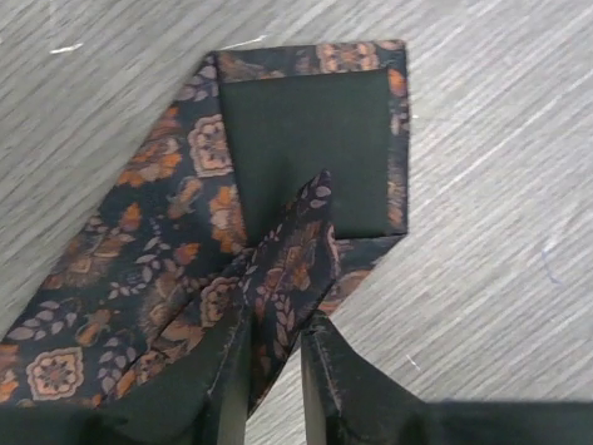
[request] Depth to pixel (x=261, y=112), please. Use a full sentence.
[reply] Relative to the camera, pixel (x=261, y=112) sits at a depth of 15.4 centimetres.
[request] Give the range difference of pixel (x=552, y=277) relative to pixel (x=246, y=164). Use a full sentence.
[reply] Relative to the camera, pixel (x=552, y=277) is deeper than pixel (x=246, y=164) by 2.8 centimetres.
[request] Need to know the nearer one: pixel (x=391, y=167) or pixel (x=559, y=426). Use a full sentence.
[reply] In this photo, of pixel (x=391, y=167) and pixel (x=559, y=426), the one closer to the camera is pixel (x=559, y=426).
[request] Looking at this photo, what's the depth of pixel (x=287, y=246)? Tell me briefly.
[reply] Pixel (x=287, y=246) has a depth from the camera of 14.7 centimetres.
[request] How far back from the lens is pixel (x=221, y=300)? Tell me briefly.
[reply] Measured from the camera, pixel (x=221, y=300) is 15.9 centimetres away.
